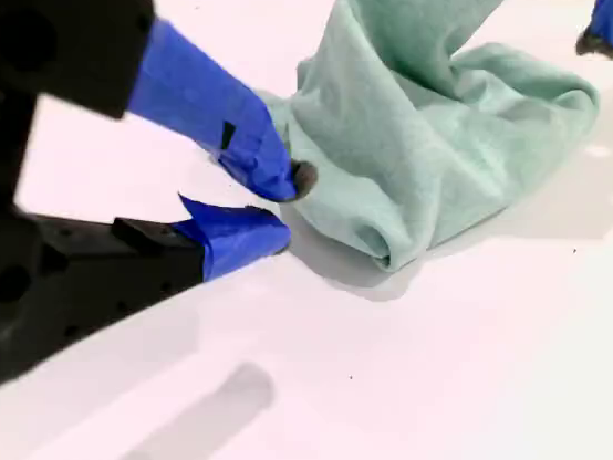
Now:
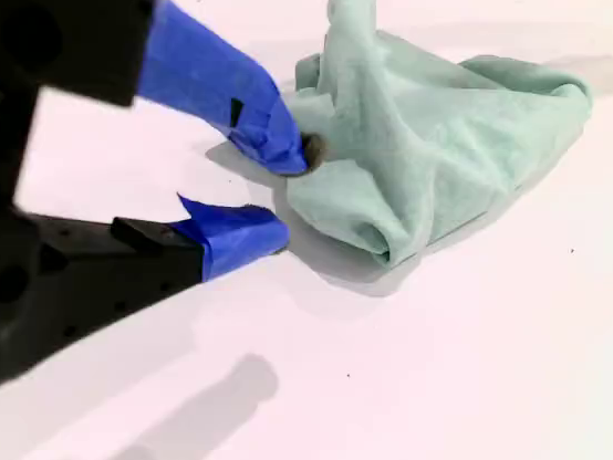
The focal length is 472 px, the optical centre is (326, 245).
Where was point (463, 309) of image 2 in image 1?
[464, 311]
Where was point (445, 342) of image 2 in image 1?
[447, 345]
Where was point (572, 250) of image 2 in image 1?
[575, 252]
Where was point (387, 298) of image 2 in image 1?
[389, 300]
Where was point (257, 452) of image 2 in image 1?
[257, 457]
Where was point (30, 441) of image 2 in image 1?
[30, 446]
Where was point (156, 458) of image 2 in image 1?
out of view
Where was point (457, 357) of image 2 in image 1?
[459, 361]
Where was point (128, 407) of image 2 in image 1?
[128, 411]
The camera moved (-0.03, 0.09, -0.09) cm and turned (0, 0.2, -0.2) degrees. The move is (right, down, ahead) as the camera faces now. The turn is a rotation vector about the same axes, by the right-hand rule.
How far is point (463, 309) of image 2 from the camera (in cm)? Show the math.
Same point in image 1: (464, 311)
Lens distortion: small
Corrected for the turn = (464, 311) rotated by (0, -0.2, 0.2) degrees = (462, 311)
Shift in y = 311 − 309 = 2 px, too small to triangulate
Depth by eye ≈ 15.7 cm
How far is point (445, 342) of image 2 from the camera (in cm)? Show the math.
Same point in image 1: (447, 345)
Lens distortion: too large to triangulate
Depth by eye ≈ 14.7 cm
